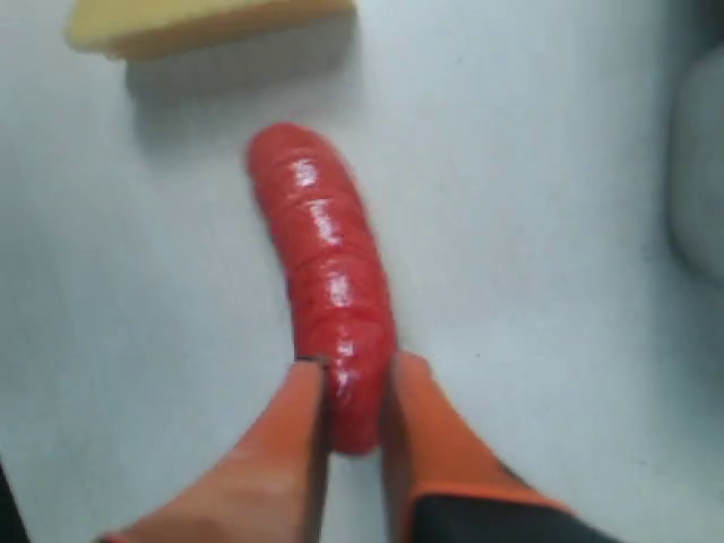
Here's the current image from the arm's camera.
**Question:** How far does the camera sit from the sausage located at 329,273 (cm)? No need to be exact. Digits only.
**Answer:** 14

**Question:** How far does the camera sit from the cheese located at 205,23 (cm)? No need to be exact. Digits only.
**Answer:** 14

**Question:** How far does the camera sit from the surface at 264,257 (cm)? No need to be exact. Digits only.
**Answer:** 18

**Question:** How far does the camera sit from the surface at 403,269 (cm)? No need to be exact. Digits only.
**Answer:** 18

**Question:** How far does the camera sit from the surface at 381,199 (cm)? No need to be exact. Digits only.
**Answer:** 17

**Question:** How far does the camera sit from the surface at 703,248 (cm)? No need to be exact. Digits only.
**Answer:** 15

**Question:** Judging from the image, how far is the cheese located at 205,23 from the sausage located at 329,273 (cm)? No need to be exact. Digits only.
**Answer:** 7

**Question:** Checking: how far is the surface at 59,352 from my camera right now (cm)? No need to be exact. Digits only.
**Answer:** 19

